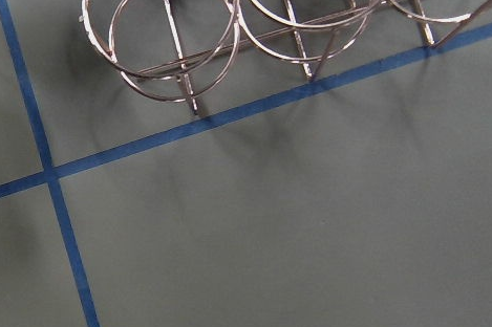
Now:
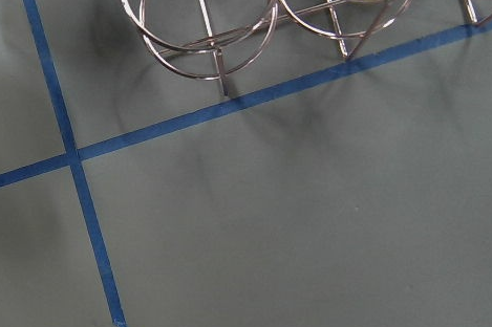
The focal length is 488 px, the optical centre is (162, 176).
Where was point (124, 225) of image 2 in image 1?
[100, 241]
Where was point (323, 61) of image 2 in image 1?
[289, 81]
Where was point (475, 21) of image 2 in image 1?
[432, 43]
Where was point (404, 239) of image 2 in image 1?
[367, 252]
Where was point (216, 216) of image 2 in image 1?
[188, 231]
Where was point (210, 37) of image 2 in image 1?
[180, 59]
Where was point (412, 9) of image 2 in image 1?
[372, 32]
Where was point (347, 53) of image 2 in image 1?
[311, 75]
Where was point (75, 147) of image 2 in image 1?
[52, 165]
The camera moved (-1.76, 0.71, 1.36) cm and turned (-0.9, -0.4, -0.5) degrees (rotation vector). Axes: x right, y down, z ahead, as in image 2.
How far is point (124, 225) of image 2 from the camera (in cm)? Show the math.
Same point in image 1: (100, 241)
Lens distortion: small
Corrected for the turn = (100, 241) rotated by (0.9, 0.4, 0.5) degrees = (103, 233)
Shift in x = 103 - 124 = -21 px
Pixels from centre = 103 - 162 = -59 px
Depth = (focal length * move right - pixels from centre * move ahead) / shift = (488 * (-1.76) - (-59) * 1.36) / (-21) = (-858.88 - (-80.24)) / (-21) = -778.64 / (-21) = 37.1 cm
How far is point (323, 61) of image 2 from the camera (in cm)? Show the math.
Same point in image 1: (289, 81)
Lens distortion: small
Corrected for the turn = (289, 81) rotated by (0.9, 0.4, 0.5) degrees = (294, 74)
Shift in x = 294 - 323 = -29 px
Pixels from centre = 294 - 162 = 132 px
Depth = (focal length * move right - pixels from centre * move ahead) / shift = (488 * (-1.76) - 132 * 1.36) / (-29) = (-858.88 - 179.52) / (-29) = -1038.4 / (-29) = 35.8 cm
